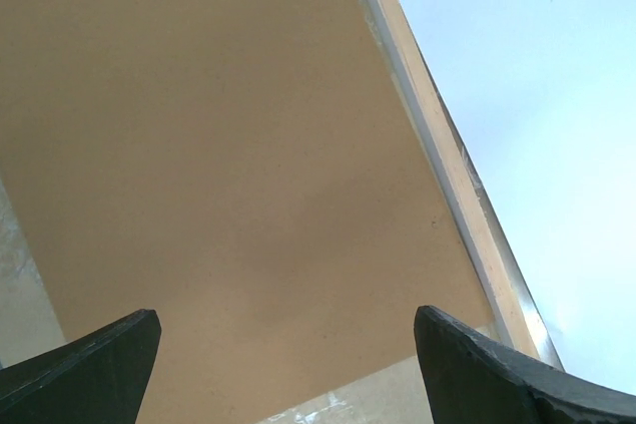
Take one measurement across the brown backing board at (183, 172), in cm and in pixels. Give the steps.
Actual size: about 30.3 cm
Endpoints: (28, 239), (393, 84)
Size in pixels = sqrt((393 - 28)^2 + (239 - 84)^2) = 397 px
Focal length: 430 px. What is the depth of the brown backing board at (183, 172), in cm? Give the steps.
Depth = focal length * actual size / size in pixels = 430 * 30.3 / 397 = 32.8 cm
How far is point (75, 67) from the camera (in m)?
0.328
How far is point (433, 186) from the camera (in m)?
0.329
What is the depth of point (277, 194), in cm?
32.8
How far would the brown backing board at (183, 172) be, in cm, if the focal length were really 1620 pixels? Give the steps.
Depth = focal length * actual size / size in pixels = 1620 * 30.3 / 397 = 123.6 cm
